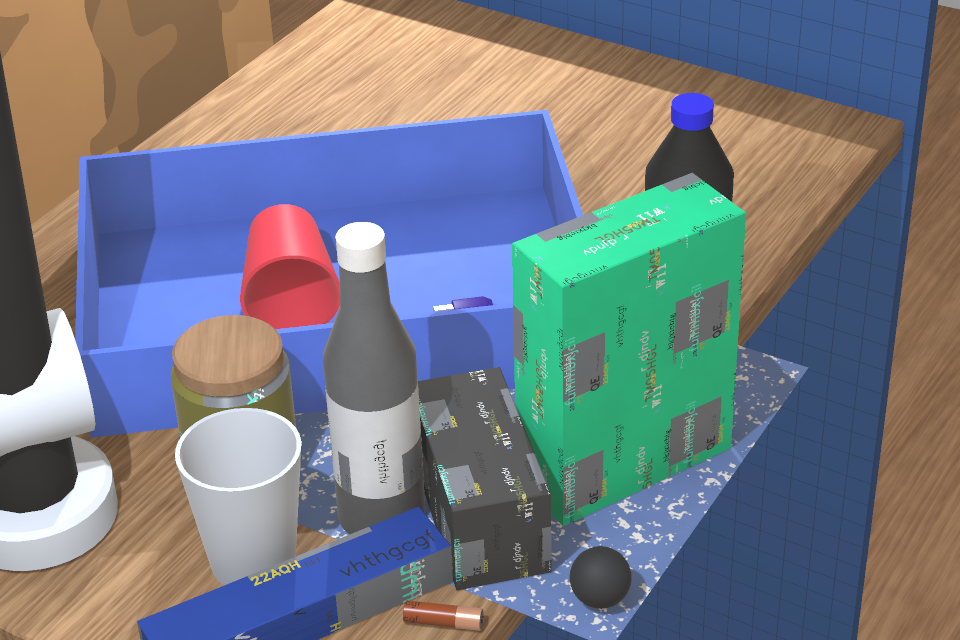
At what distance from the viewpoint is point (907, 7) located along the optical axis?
167.0 centimetres

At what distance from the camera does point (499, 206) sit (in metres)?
1.64

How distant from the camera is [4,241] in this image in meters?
1.17

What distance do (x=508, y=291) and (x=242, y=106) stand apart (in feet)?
1.23

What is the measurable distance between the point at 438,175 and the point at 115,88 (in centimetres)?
43.7

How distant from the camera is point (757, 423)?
141.7 centimetres

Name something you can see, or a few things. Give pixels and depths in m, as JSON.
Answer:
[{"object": "box", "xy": [483, 479], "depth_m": 1.271}]

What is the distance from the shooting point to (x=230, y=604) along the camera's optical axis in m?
1.24

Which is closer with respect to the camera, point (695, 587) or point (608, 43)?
point (608, 43)

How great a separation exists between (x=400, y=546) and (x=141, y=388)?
248 millimetres

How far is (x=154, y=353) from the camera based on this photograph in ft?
4.55

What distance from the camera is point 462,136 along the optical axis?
1.62 m

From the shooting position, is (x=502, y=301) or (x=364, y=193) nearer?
(x=502, y=301)

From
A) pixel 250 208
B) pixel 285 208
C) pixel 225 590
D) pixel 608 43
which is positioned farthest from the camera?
pixel 608 43

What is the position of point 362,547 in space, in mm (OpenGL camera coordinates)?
(-76, -147, -1278)

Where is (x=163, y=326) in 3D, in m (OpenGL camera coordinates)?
(-0.243, -0.005, -1.522)

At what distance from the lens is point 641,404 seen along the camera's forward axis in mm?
1315

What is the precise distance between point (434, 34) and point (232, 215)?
0.35 metres
